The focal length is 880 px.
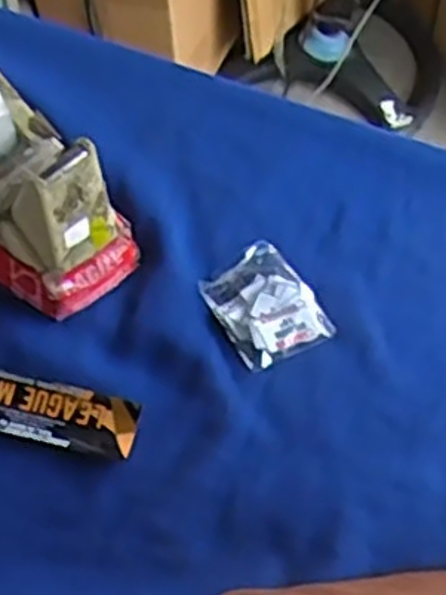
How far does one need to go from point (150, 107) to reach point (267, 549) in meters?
0.333

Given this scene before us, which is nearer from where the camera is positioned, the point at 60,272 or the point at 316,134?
the point at 60,272

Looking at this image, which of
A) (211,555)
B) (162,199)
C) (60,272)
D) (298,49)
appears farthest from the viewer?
(298,49)

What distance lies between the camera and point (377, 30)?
1.767 metres

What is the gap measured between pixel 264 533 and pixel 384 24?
146.1 centimetres

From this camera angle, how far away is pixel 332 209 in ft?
1.973

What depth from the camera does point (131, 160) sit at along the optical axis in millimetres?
605

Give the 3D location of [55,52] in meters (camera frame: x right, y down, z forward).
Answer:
(-0.126, -0.183, 0.676)

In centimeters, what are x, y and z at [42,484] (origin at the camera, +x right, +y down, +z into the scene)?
(-10.2, 10.5, 48.5)

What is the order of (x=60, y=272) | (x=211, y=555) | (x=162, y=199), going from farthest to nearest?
1. (x=162, y=199)
2. (x=60, y=272)
3. (x=211, y=555)

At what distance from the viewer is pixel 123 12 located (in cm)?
142.6

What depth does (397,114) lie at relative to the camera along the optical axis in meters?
1.593

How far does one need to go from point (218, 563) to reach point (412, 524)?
111mm

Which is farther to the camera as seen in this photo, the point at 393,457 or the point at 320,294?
the point at 320,294

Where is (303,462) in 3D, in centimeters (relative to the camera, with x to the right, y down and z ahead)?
(4.6, 9.4, 50.3)

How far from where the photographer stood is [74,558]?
46.1cm

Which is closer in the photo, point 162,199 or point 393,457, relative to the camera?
point 393,457

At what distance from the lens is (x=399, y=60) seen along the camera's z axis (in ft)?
5.713

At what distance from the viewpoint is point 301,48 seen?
163.9 cm

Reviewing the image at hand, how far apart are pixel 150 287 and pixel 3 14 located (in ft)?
0.968

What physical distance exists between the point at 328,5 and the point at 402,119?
0.232 meters

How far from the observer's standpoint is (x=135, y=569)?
459mm

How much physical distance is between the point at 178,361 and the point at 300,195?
152mm
